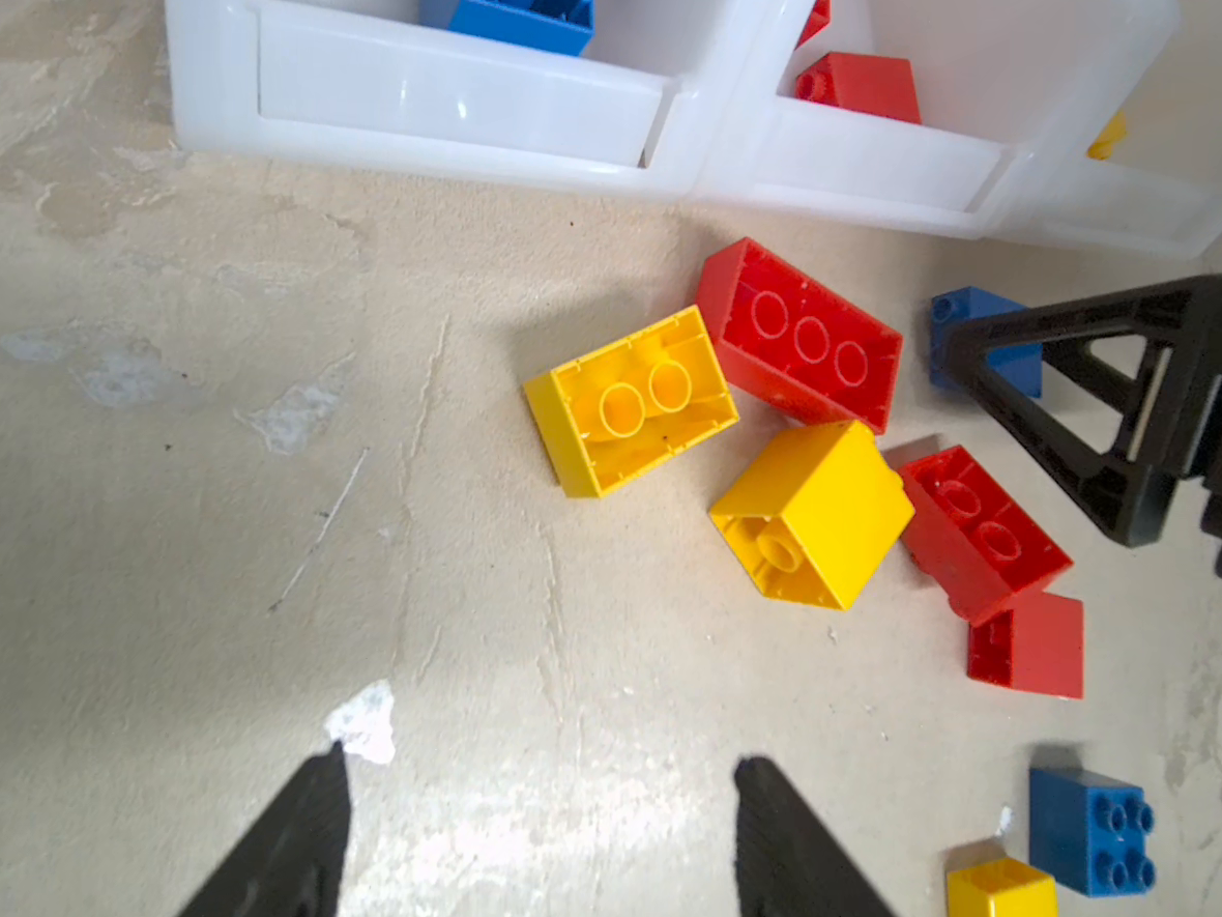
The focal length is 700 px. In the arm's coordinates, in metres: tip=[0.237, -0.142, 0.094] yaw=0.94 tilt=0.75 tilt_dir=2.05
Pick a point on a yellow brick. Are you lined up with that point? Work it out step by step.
Yellow brick: at (810, 519)
Spot straight below the gripper: (406, 693)
Offset right in the picture ≈ 0.098 m
Offset up in the picture ≈ 0.039 m
Picture right, in the arm's axes = (cos(yaw), sin(yaw)) = (cos(0.94), sin(0.94)) = (0.590, 0.808)
Picture up, in the arm's axes = (-sin(yaw), cos(yaw)) = (-0.808, 0.590)
Move = offset right * picture right + offset up * picture up = 0.098 * (0.590, 0.808) + 0.039 * (-0.808, 0.590) = (0.026, 0.102) m
Goal = tip + move = (0.237, -0.142) + (0.026, 0.102) = (0.263, -0.040) m
Length of the move = sqrt(0.026^2 + 0.102^2) = 0.105 m
Lined up (within 0.02 m)? 0.105 >= 0.02, so no
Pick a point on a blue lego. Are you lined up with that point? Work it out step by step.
Blue lego: at (1086, 813)
Spot straight below the gripper: (406, 693)
Offset right in the picture ≈ 0.224 m
Offset up in the picture ≈ -0.049 m
Picture right, in the arm's axes = (cos(yaw), sin(yaw)) = (cos(0.94), sin(0.94)) = (0.590, 0.808)
Picture up, in the arm's axes = (-sin(yaw), cos(yaw)) = (-0.808, 0.590)
Move = offset right * picture right + offset up * picture up = 0.224 * (0.590, 0.808) + (-0.049) * (-0.808, 0.590) = (0.172, 0.152) m
Goal = tip + move = (0.237, -0.142) + (0.172, 0.152) = (0.409, 0.010) m
Length of the move = sqrt(0.172^2 + 0.152^2) = 0.230 m
Lined up (within 0.02 m)? 0.230 >= 0.02, so no
